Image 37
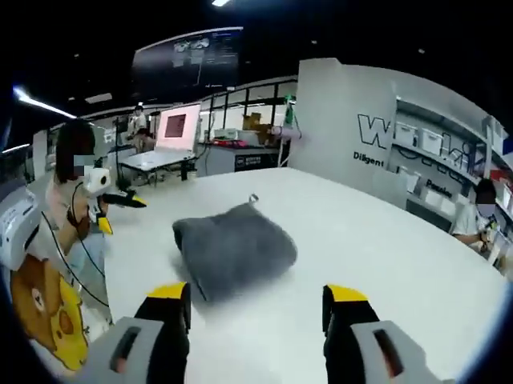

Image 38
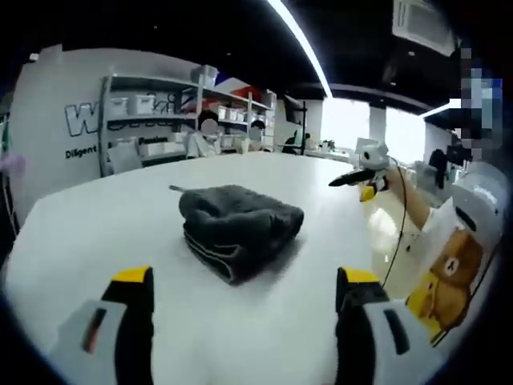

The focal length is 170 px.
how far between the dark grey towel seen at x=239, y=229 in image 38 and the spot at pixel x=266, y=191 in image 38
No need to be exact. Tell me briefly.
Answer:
Approximately 385 mm.
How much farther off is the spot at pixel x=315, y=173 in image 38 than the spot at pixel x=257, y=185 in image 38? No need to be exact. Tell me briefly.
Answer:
I'd say 290 mm.
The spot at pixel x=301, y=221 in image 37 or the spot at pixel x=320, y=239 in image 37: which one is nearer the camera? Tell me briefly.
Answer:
That's the spot at pixel x=320, y=239 in image 37.
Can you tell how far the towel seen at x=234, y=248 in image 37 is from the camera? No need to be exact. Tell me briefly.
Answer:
253 mm.
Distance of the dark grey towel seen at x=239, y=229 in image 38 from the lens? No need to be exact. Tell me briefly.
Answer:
Its depth is about 215 mm.
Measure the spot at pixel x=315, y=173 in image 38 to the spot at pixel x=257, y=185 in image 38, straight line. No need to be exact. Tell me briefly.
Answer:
My estimate is 467 mm.
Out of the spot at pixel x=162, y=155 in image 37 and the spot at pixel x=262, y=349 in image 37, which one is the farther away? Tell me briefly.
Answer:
Farther: the spot at pixel x=162, y=155 in image 37
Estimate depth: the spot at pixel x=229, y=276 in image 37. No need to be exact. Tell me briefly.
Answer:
Approximately 215 mm.
